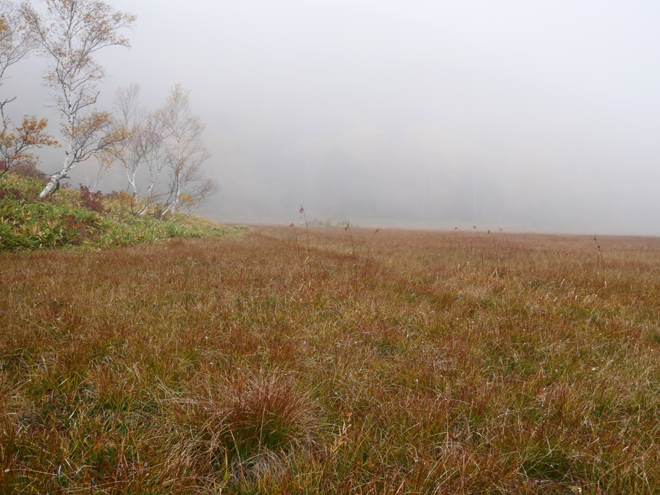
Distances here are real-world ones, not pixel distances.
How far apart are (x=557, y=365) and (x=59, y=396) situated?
431 cm

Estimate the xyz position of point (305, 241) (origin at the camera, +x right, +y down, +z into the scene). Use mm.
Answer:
(-1197, -291, 14806)

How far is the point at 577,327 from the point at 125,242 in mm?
14309

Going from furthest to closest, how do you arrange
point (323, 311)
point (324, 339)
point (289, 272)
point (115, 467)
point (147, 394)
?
point (289, 272) > point (323, 311) > point (324, 339) > point (147, 394) > point (115, 467)

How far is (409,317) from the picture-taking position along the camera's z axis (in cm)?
397

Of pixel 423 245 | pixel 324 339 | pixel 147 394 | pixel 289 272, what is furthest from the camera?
pixel 423 245

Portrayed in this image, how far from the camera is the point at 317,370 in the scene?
257 centimetres

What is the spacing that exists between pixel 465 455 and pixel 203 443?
1.49m

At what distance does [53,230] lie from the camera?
35.6 feet

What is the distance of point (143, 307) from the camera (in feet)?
13.6

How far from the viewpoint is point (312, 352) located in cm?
290

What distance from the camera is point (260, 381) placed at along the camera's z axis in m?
2.03

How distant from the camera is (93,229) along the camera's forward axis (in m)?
12.9

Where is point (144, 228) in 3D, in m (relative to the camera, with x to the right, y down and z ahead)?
(-9.91, -1.01, 16.31)

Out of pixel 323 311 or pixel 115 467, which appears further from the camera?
pixel 323 311

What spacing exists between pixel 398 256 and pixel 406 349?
7456 millimetres

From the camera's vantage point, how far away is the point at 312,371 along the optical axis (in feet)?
8.39

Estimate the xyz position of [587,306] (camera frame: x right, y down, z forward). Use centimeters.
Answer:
(451, 103, 497)

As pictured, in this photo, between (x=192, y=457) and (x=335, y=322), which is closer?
(x=192, y=457)

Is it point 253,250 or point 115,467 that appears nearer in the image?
point 115,467

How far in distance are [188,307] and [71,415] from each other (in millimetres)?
2382

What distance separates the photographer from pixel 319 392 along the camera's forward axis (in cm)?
232

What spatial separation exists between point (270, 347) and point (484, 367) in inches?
84.9
